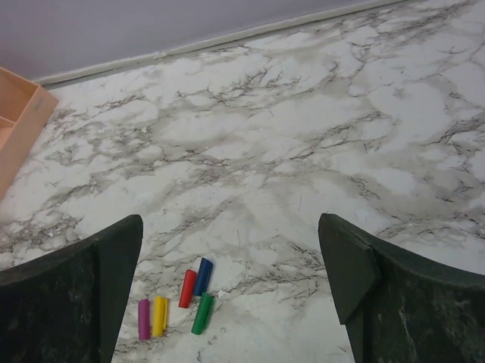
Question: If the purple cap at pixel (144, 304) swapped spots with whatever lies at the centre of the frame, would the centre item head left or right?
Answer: left

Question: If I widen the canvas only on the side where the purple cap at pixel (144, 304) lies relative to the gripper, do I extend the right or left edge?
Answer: left

